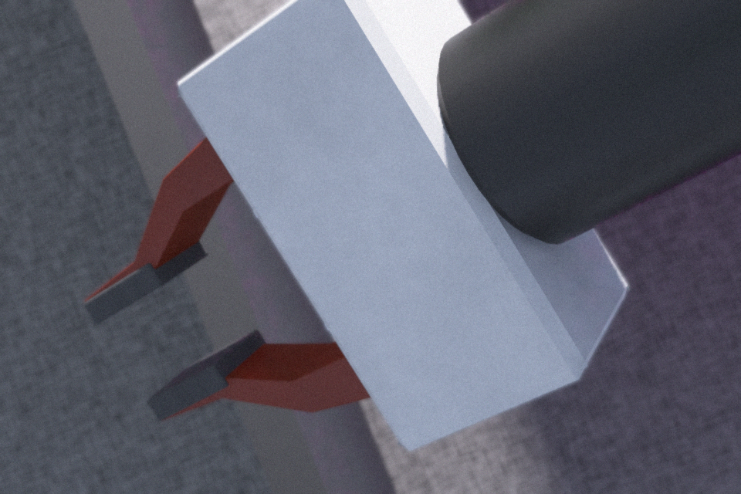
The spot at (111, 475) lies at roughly 131 centimeters from the camera.
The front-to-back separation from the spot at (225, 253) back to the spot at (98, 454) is 84 centimeters.
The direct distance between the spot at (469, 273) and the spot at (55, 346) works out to 111 centimeters.
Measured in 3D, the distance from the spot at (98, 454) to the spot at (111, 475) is 3 centimeters.
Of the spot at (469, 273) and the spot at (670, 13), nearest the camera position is the spot at (670, 13).
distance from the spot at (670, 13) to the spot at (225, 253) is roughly 27 centimeters
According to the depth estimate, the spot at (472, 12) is 135 centimeters from the camera.
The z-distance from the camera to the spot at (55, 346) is 132 centimeters.
